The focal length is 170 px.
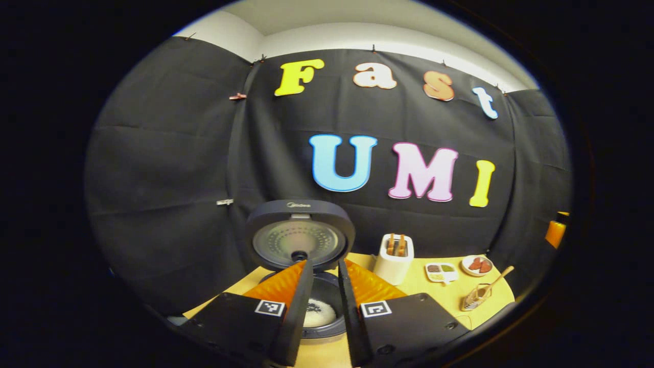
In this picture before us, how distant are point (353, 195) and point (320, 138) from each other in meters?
0.365

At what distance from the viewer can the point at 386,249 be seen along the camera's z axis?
54.1 cm

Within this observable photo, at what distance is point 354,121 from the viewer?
29.92 inches

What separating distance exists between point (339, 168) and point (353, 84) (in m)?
0.550

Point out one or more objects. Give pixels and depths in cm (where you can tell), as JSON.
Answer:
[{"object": "small plate", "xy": [476, 265]}, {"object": "rice cooker", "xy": [300, 240], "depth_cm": 33.4}]

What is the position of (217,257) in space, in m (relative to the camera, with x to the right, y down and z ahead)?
(-0.659, 0.461, 0.705)

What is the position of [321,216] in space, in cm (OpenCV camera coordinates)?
(-1.8, 5.6, 27.4)

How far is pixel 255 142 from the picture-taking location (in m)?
0.851

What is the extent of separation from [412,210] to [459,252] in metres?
0.499

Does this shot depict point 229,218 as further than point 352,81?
Yes

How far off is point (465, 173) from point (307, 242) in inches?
33.49

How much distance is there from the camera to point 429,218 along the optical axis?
734mm

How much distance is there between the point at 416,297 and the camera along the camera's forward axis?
0.213 ft

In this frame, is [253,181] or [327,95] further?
[253,181]

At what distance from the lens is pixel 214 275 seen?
64.1 cm

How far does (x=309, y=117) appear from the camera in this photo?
2.628 ft

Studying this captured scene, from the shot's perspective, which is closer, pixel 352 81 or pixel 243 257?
pixel 352 81

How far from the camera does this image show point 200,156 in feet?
2.082
